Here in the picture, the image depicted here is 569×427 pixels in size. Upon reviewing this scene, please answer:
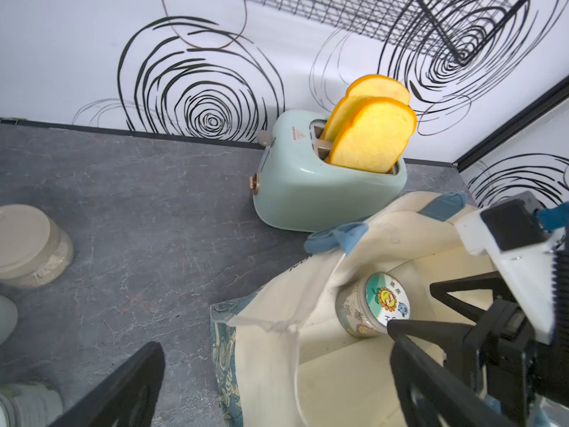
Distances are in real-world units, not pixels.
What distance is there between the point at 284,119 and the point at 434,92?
399mm

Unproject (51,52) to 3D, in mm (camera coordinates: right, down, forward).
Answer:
(-357, -230, 355)

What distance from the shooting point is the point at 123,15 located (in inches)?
13.29

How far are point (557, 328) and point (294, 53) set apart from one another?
0.456 m

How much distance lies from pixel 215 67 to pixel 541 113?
2.543 ft

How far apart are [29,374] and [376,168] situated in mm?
515

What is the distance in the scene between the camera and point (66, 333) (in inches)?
11.49

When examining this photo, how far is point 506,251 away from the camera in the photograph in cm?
17.4

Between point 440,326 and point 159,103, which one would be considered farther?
point 159,103

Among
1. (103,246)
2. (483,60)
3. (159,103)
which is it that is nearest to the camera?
(103,246)

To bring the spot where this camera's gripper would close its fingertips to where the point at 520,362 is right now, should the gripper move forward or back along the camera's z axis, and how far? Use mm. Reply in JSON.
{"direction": "forward", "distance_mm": 63}

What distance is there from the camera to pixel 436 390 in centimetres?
7.0

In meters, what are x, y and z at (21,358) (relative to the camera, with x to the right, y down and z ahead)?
(-0.311, 0.161, 0.269)

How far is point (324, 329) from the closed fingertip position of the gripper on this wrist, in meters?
0.335

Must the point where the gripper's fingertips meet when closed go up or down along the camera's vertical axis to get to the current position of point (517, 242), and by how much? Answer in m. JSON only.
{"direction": "up", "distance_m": 0.033}

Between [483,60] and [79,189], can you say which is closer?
[79,189]

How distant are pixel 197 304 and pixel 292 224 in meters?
0.198

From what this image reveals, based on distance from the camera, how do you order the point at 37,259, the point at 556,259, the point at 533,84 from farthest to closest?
the point at 533,84, the point at 37,259, the point at 556,259

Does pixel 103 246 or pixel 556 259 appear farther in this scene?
pixel 103 246

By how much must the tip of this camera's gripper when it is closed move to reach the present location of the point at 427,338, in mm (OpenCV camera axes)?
(120, 44, 104)

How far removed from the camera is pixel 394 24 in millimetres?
414

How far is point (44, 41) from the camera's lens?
1.122 ft

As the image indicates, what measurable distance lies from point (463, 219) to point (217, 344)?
0.301 meters

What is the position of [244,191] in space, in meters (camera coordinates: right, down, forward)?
(-0.080, -0.040, 0.469)

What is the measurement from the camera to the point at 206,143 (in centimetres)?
49.5

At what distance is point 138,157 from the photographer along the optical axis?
1.413ft

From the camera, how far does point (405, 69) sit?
0.487 m
